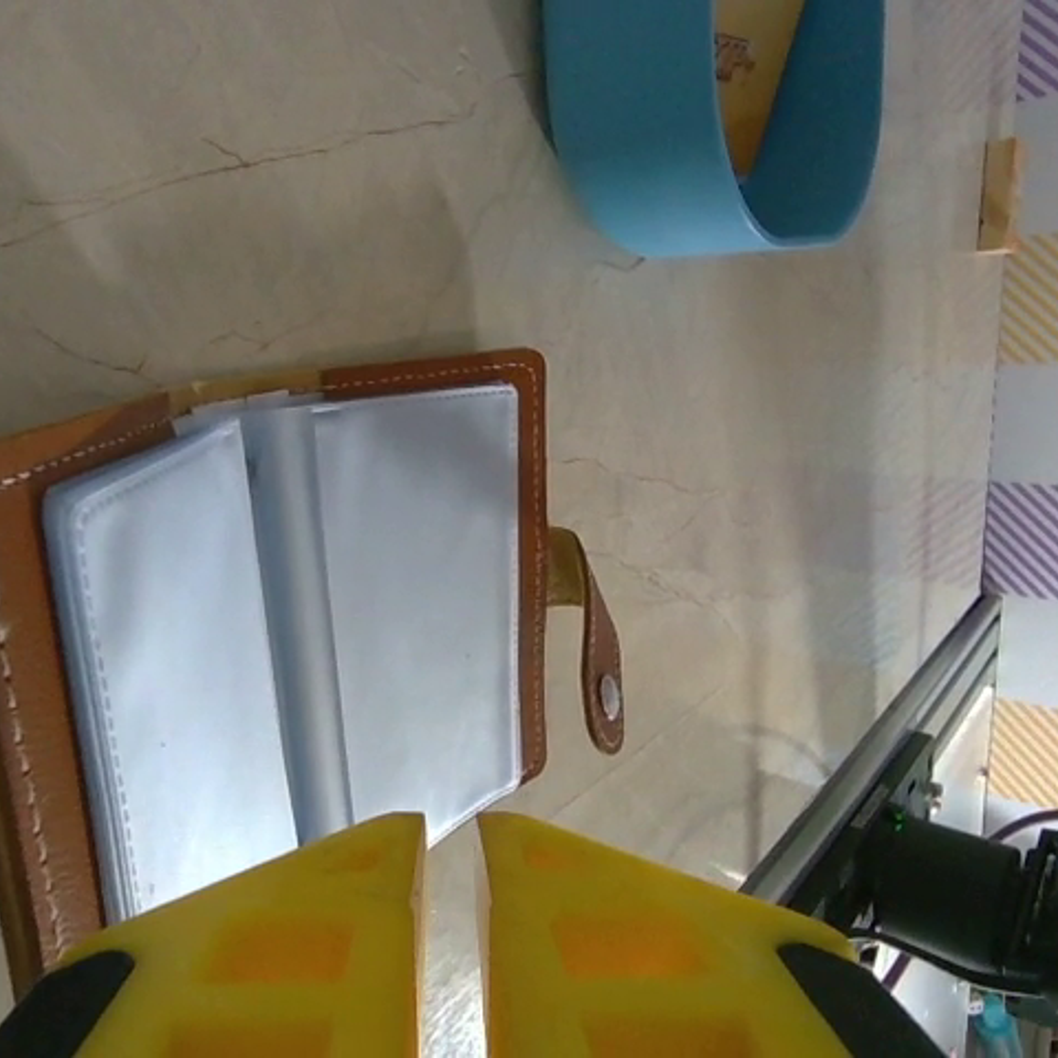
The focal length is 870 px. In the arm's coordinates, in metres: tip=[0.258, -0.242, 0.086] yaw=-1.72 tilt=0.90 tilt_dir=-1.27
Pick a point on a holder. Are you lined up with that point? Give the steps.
Holder: pixel (303, 640)
Going straight down, the gripper lands at: (207, 758)
Gap right in the picture ~ 0.027 m
Gap up in the picture ~ 0.011 m
Picture right, in the arm's axes = (cos(yaw), sin(yaw)) = (cos(-1.72), sin(-1.72)) = (-0.149, -0.989)
Picture up, in the arm's axes = (-sin(yaw), cos(yaw)) = (0.989, -0.149)
Move = gap right * picture right + gap up * picture up = 0.027 * (-0.149, -0.989) + 0.011 * (0.989, -0.149) = (0.007, -0.028) m
New position = tip + move = (0.258, -0.242) + (0.007, -0.028) = (0.265, -0.270) m
Length of the move = sqrt(0.007**2 + (-0.028)**2) = 0.029 m
Lined up (within 0.02 m)? 0.029 >= 0.02, so no
